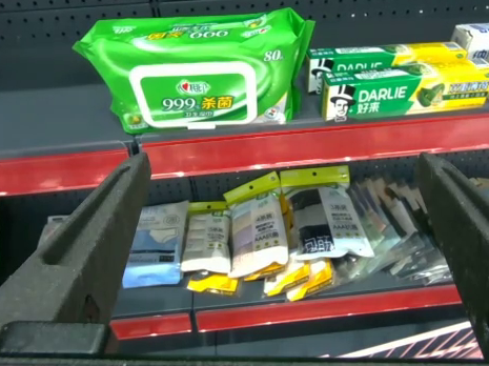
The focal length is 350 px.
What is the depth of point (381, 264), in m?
0.740
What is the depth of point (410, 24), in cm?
60.3
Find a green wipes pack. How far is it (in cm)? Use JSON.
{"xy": [198, 72], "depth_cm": 31.3}
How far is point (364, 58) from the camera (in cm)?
41.0
